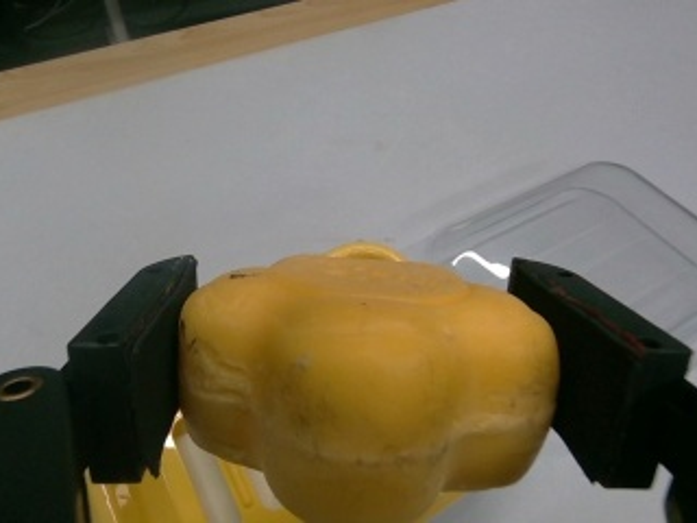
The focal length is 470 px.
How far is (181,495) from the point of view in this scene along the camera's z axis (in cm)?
15.3

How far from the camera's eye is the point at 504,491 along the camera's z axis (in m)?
0.17

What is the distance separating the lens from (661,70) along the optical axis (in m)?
0.36

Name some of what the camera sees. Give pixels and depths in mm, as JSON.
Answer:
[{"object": "yellow toy", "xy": [367, 382], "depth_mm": 61}]

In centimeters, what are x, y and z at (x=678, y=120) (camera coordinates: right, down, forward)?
(21.1, -9.1, 32.3)

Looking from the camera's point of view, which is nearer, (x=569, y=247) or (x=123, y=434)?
(x=123, y=434)

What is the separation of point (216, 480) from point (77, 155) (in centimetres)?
19.2

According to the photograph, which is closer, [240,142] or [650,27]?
[240,142]

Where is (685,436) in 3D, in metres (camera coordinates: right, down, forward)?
(0.045, 0.024, 0.068)

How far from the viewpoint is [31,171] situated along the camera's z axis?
23.8 cm

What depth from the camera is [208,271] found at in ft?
0.70

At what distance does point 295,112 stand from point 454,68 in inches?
4.85

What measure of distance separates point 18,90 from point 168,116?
0.12 m

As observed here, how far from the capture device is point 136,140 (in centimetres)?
26.0

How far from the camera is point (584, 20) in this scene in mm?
397

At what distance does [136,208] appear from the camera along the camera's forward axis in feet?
0.76

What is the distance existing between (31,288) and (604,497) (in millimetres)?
244

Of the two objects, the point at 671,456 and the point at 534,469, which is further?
the point at 534,469
